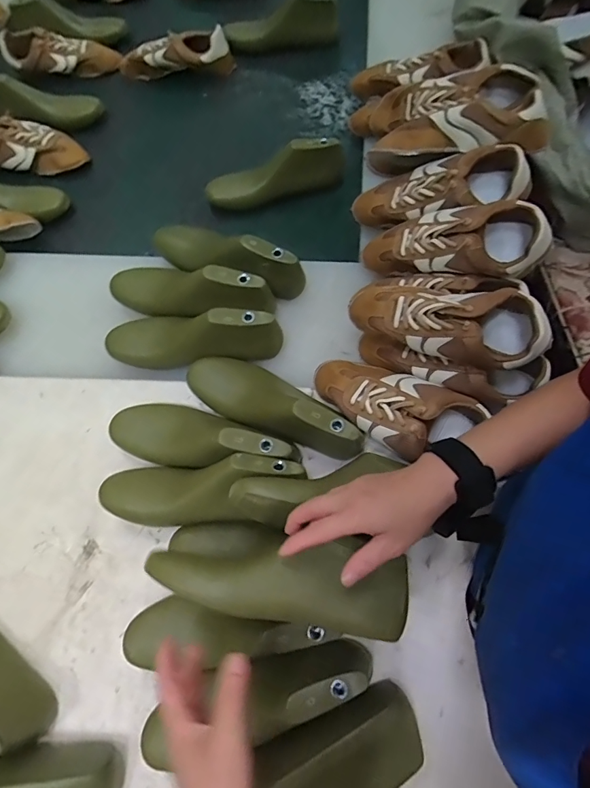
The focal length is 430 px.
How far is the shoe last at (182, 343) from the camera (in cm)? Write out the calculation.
Edges: (105, 347), (281, 329)
Physical size parallel to the image plane: about 24.2 cm
Apparent size = sqrt((281 - 105)^2 + (347 - 329)^2) = 177 px
Depth = focal length * physical size / apparent size = 430 * 24.2 / 177 = 58.8 cm
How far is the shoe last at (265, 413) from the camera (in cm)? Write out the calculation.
Edges: (187, 372), (364, 438)
Physical size parallel to the image plane: about 24.2 cm
Apparent size = sqrt((364 - 187)^2 + (438 - 372)^2) = 189 px
Depth = focal length * physical size / apparent size = 430 * 24.2 / 189 = 55.1 cm
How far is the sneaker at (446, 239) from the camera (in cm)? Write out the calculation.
Edges: (369, 242), (553, 242)
Physical size parallel to the image plane: about 25.7 cm
Apparent size = 553 - 369 = 184 px
Depth = focal length * physical size / apparent size = 430 * 25.7 / 184 = 60.1 cm
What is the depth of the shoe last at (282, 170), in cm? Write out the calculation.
Edges: (205, 194), (343, 154)
Physical size parallel to the image plane: about 25.5 cm
Apparent size = sqrt((343 - 205)^2 + (194 - 154)^2) = 144 px
Depth = focal length * physical size / apparent size = 430 * 25.5 / 144 = 76.1 cm
